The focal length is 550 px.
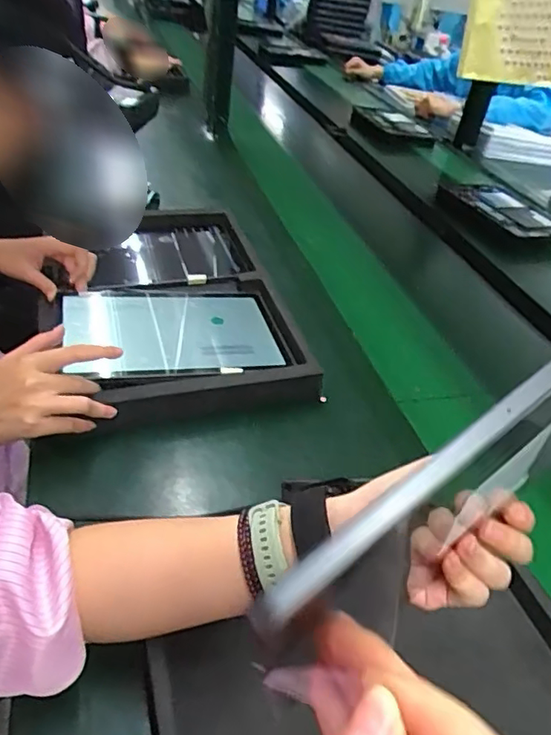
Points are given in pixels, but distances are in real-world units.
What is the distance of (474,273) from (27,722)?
947mm

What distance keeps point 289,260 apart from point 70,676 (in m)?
0.65

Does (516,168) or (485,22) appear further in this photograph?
(516,168)

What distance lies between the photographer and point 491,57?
16.54 inches

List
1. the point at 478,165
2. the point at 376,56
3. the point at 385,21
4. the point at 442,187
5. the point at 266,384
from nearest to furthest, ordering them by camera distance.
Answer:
the point at 266,384
the point at 442,187
the point at 478,165
the point at 376,56
the point at 385,21

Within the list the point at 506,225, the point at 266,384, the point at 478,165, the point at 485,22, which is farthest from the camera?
the point at 478,165

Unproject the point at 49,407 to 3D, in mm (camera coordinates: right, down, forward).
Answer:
(-197, 35, 478)

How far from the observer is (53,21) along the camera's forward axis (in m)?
0.46

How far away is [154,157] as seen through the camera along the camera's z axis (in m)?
1.11

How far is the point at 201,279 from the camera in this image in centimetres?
74.6

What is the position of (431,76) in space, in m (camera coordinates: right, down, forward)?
(0.557, -1.041, 1.966)

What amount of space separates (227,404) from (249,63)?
67.30 inches

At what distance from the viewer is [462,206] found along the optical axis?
1120mm

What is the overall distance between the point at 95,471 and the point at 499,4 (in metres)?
0.52

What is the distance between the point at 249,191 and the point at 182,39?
158.2 cm

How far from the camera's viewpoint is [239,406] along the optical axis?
0.57m

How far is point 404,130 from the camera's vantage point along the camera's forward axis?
1511 millimetres

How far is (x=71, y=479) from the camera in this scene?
0.52 m

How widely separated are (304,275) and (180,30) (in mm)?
1904

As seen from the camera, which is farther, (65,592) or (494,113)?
(494,113)

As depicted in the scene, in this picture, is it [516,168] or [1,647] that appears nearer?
[1,647]

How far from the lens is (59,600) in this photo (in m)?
0.32

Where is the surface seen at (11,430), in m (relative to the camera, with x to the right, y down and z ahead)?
(-0.228, 0.054, 0.474)
